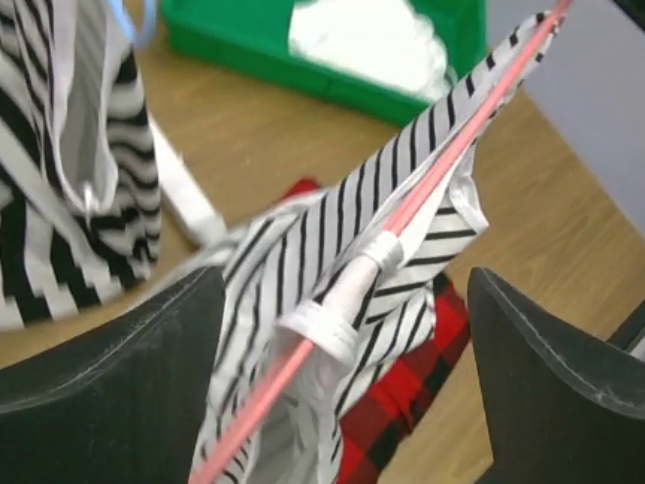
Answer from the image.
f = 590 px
Could you estimate how far the spot at pixel [382, 9] is from the camera? In inches, please.
Answer:
Approx. 29 in
Find the distance between the spot at pixel [508, 362] and the camera. In inches, please.
Answer:
Approx. 4 in
Determine the additional camera distance of the spot at pixel [418, 5] over the spot at pixel [332, 321]. In inches, please.
Answer:
Approx. 24 in
Please tell me whether the spot at pixel [67, 315] or the spot at pixel [248, 115] is farther from the camera.
Answer:
The spot at pixel [248, 115]
